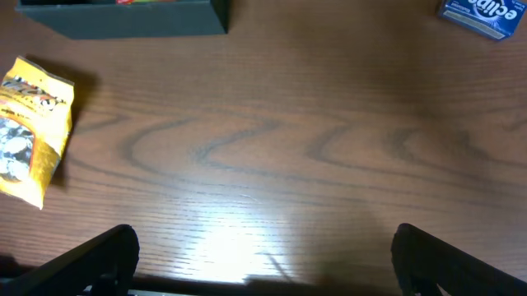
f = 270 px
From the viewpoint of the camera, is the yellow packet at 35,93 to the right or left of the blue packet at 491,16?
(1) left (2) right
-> 1
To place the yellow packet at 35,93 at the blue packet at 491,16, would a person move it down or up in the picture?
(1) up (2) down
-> 1
